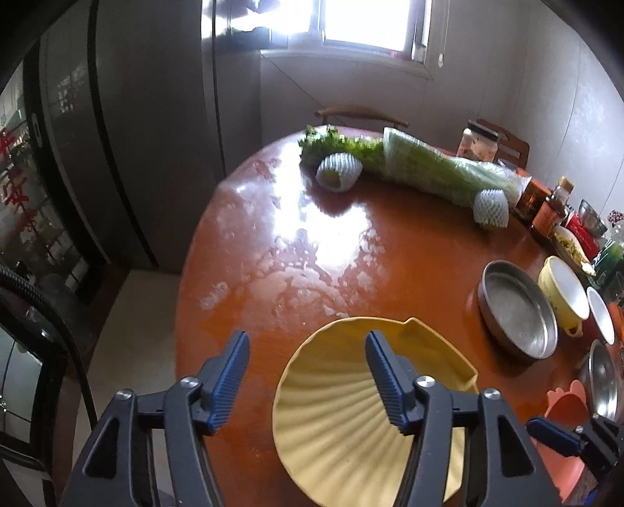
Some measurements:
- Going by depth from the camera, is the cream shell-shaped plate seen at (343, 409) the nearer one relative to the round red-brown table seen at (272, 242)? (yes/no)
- yes
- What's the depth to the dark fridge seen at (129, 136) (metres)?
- 0.563 meters
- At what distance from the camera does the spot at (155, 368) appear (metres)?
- 0.808 meters
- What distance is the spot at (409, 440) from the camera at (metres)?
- 0.127 meters
